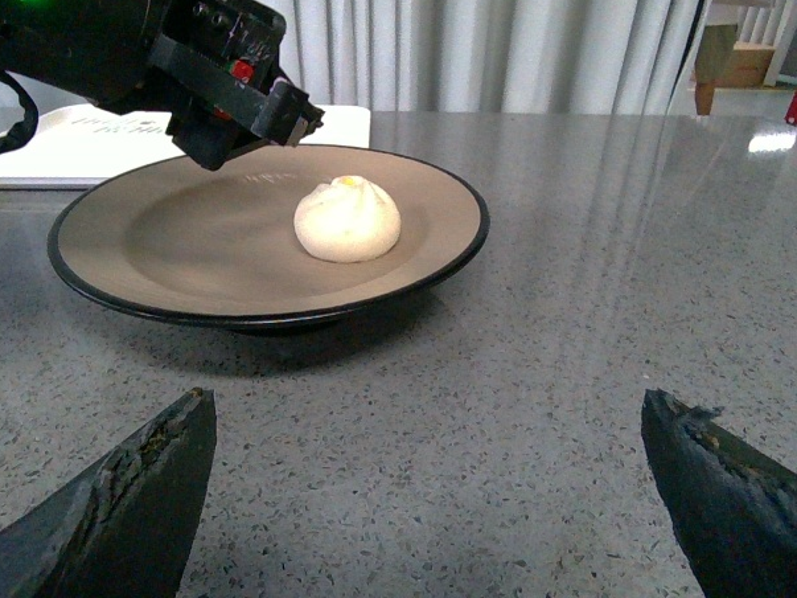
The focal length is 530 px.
Relative to my fingers, the plate at [176, 241] is on my left.
Straight-line range from the fingertips to the off-white bun at [345, 220]: 17.8 cm.
